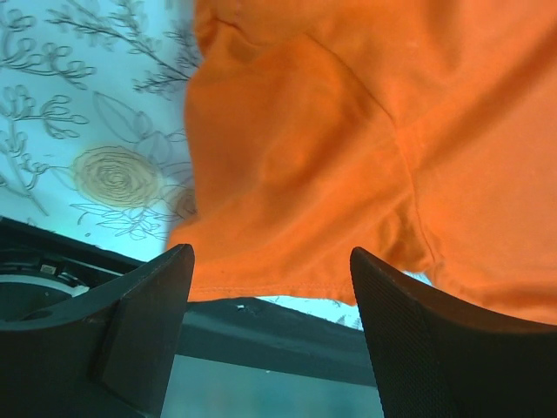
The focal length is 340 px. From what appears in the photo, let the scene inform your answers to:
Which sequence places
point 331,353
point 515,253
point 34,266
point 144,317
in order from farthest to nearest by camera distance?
point 331,353 → point 515,253 → point 34,266 → point 144,317

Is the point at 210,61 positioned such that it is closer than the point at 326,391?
Yes

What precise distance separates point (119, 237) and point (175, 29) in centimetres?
12.0

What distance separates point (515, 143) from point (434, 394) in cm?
15.5

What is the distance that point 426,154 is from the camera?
168mm

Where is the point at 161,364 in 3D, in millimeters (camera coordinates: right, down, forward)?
(-37, 50, 112)

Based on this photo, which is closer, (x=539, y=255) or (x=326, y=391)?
(x=539, y=255)

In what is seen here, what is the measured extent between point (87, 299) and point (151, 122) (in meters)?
0.082

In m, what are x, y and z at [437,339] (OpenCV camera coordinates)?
(0.035, 0.026, 0.070)

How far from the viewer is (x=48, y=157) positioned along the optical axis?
0.148 m

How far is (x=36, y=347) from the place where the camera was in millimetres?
53

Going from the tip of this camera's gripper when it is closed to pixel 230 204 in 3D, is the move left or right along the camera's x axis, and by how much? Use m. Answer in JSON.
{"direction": "left", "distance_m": 0.019}

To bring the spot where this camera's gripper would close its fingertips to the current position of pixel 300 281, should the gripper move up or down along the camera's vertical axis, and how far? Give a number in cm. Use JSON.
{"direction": "down", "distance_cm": 3.2}

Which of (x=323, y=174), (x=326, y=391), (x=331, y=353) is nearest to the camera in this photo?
(x=323, y=174)

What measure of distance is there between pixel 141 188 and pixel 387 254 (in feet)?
0.538

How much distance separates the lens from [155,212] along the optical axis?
7.12 inches

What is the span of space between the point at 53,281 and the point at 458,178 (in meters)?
0.231

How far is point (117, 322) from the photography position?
80 millimetres

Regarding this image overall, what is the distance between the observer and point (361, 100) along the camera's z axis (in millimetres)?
138

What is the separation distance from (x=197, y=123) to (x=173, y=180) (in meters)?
0.044

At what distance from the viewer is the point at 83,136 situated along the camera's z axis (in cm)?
14.3

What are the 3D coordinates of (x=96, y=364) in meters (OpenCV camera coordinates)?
(-0.037, 0.032, 0.071)

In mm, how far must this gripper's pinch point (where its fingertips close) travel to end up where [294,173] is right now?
41

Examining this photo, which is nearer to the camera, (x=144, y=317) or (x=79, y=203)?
(x=144, y=317)

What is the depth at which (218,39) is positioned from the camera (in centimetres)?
10.4

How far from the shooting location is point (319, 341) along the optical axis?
0.347 metres

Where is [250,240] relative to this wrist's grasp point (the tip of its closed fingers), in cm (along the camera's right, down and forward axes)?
(-1.1, -0.2, 4.5)
